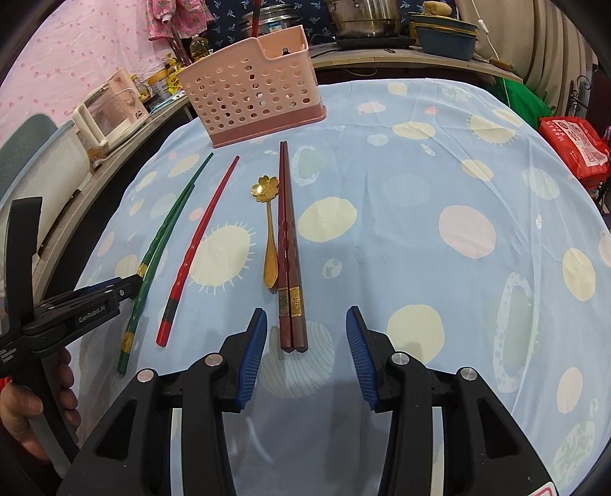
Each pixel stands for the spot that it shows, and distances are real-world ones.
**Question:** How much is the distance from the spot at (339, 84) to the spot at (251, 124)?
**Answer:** 19.1cm

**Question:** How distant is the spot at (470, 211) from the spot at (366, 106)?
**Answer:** 23.4cm

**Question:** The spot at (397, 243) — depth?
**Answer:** 15.1cm

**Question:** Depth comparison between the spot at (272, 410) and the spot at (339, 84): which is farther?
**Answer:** The spot at (339, 84)

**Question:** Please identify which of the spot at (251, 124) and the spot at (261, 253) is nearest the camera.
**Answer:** The spot at (261, 253)

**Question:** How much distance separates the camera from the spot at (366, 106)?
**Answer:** 28.6cm

